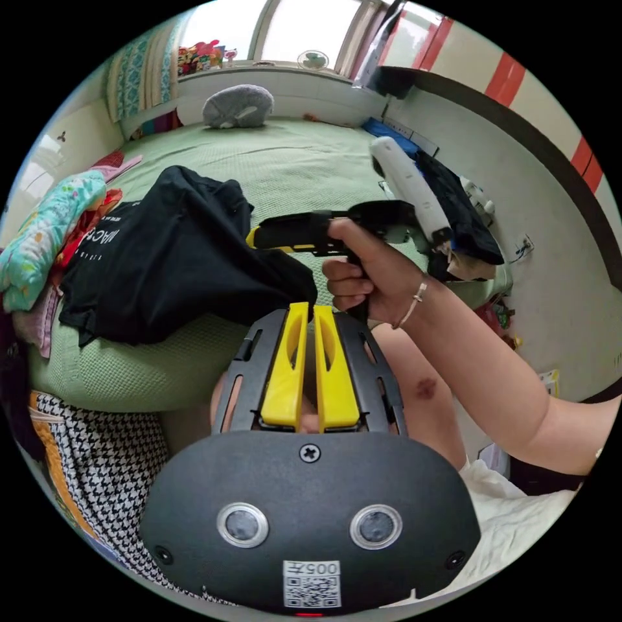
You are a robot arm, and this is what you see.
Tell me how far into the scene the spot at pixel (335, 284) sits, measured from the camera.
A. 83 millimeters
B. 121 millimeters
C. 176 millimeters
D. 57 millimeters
C. 176 millimeters
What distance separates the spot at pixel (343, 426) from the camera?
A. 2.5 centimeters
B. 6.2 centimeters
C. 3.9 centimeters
B. 6.2 centimeters
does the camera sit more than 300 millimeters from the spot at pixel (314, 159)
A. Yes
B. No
A. Yes
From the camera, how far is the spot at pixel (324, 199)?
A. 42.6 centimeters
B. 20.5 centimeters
A. 42.6 centimeters
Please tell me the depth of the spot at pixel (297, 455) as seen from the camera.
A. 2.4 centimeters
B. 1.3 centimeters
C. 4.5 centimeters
C. 4.5 centimeters
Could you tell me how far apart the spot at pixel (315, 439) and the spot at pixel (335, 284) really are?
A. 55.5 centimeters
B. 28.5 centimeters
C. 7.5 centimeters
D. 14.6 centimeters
D. 14.6 centimeters
